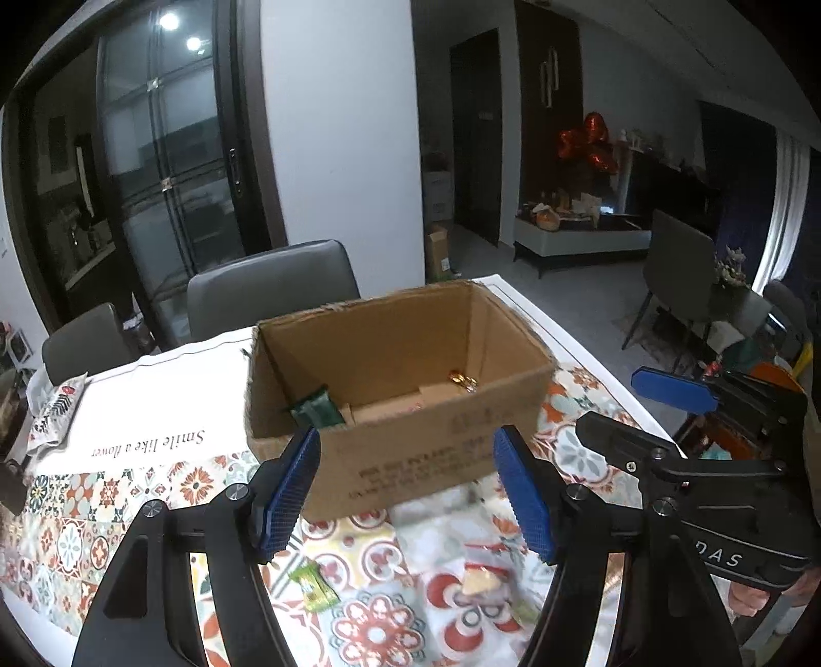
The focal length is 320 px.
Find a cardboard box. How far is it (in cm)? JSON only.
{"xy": [414, 436], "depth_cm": 21.0}
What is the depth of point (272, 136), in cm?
90.9
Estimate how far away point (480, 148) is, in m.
2.480
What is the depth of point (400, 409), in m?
0.375
